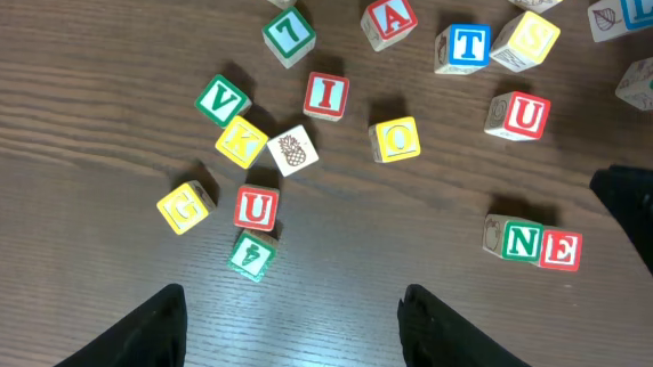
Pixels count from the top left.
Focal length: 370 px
Would the gripper's fingertips be past the pineapple-picture cube at (291, 147) after a 120mm push forward?
nope

How should the gripper move laterally to back off from the yellow-faced cube at (393, 135): to the right or to the left?
left

The yellow-faced cube at (393, 135) is the target. Which way does the pineapple-picture cube at (291, 147) have to move in the image to reach it, right or left?
right

